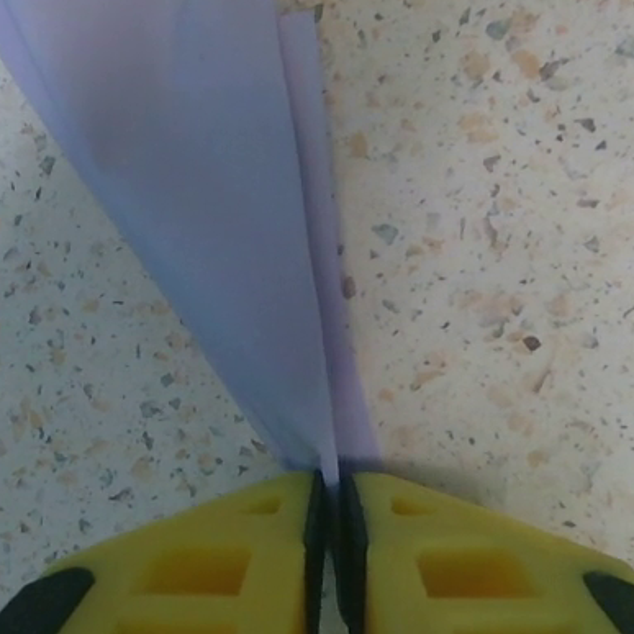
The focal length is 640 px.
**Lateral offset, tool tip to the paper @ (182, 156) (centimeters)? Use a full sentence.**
The left/right gap between the gripper fingers and the paper @ (182, 156) measures 2.6 cm left.

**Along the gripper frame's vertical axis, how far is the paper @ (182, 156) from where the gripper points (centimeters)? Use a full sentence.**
The tool-frame vertical offset from the gripper line to the paper @ (182, 156) comes out to 4.2 cm up.

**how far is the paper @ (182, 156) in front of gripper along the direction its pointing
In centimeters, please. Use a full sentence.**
The remaining forward travel before the fingers are even with the paper @ (182, 156) is 3.2 cm.

